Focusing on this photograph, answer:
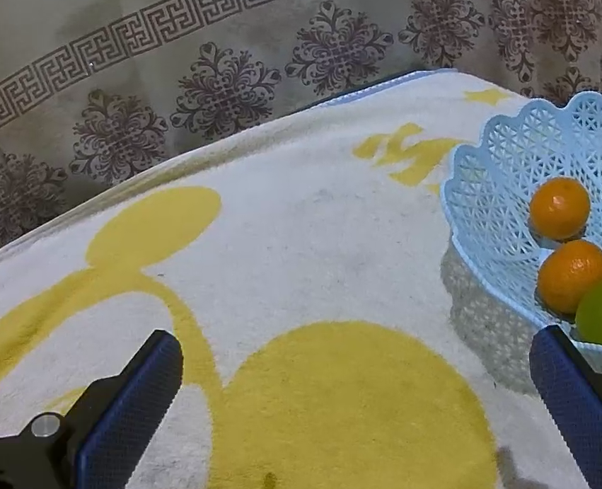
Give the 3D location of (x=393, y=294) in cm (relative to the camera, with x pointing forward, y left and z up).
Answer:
(25.2, -5.4, -3.0)

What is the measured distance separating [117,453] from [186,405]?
0.171 metres

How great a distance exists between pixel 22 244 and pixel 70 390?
27.4cm

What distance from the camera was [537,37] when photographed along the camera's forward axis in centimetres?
50.9

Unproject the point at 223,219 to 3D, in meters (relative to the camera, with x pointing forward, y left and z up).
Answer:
(0.376, 0.067, 0.021)

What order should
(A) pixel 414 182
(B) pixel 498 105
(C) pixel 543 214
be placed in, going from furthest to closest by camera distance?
(B) pixel 498 105 > (A) pixel 414 182 > (C) pixel 543 214

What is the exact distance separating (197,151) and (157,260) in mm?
156

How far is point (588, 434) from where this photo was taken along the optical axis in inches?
2.77

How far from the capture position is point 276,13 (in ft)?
1.563

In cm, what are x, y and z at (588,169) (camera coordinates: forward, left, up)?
(24.8, -19.6, 4.9)

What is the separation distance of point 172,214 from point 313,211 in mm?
156

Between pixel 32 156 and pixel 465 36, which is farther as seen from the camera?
pixel 465 36

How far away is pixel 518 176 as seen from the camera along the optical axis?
0.253 m

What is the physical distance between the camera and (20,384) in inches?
11.18

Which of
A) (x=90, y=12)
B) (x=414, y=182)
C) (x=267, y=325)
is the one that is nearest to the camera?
(x=267, y=325)

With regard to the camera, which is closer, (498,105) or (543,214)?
(543,214)

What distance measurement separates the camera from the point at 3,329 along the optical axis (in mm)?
335

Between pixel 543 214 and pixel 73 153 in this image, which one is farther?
pixel 73 153

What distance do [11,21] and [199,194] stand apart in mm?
319

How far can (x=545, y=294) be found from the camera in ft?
0.609

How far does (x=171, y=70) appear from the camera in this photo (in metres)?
0.477

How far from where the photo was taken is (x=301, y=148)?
41.5 centimetres

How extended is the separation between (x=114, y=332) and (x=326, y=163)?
226 millimetres
